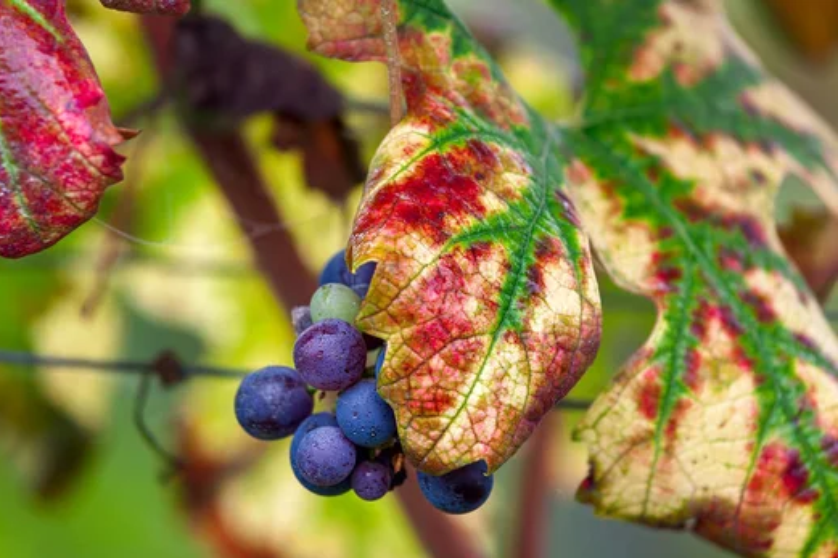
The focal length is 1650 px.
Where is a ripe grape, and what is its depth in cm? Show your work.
Location: (295, 451)
Endpoints: (306, 418), (320, 494)
Size in pixels = √((320 − 306)² + (494 − 418)²) = 77 px
Actual size ≈ 1.3 cm
Depth = focal length × actual size / size in pixels = 1650 × 1.3 / 77 = 27.9 cm
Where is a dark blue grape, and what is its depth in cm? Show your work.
Location: (272, 402)
Endpoints: (238, 423), (304, 383)
Size in pixels = √((304 − 238)² + (423 − 383)²) = 77 px
Actual size ≈ 1.3 cm
Depth = focal length × actual size / size in pixels = 1650 × 1.3 / 77 = 27.9 cm
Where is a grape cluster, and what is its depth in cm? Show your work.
Location: (357, 404)
Endpoints: (293, 314), (441, 510)
Size in pixels = √((441 − 293)² + (510 − 314)²) = 246 px
Actual size ≈ 4.0 cm
Depth = focal length × actual size / size in pixels = 1650 × 4.0 / 246 = 26.8 cm
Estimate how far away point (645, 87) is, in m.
0.354
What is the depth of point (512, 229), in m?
0.266
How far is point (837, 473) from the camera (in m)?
0.297
